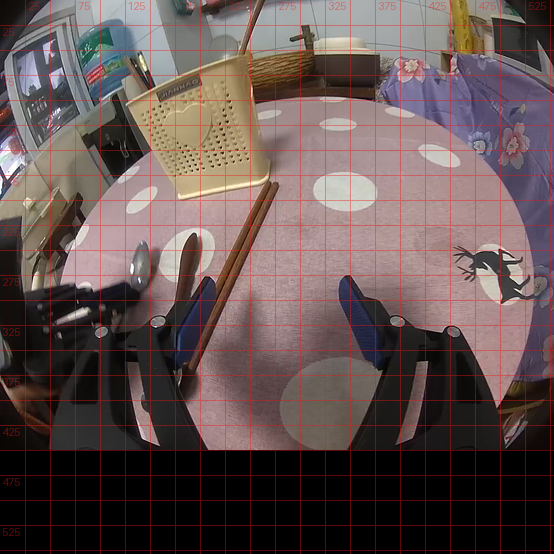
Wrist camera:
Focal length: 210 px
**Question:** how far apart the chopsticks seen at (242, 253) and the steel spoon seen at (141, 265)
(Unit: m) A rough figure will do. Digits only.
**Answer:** 0.10

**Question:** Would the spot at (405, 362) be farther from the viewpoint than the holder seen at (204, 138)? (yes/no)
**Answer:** no

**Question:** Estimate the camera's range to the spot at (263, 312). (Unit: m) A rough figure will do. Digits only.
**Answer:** 0.15

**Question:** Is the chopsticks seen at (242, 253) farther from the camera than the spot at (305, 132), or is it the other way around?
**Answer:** spot at (305, 132)

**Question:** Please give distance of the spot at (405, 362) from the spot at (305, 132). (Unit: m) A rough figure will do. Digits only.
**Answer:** 0.36

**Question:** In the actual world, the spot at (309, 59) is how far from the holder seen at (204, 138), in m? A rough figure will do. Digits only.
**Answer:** 0.72

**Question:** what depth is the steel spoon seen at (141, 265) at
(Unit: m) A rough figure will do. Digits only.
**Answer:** 0.18

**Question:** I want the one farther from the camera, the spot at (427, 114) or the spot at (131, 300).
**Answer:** spot at (427, 114)

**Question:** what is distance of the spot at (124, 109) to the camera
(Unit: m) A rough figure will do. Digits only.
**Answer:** 0.62

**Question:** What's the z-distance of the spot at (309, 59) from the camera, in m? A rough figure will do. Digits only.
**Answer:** 0.64

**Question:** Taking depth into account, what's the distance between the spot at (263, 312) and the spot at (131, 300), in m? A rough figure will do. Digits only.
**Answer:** 0.12

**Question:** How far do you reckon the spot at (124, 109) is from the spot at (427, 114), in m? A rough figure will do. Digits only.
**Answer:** 1.14

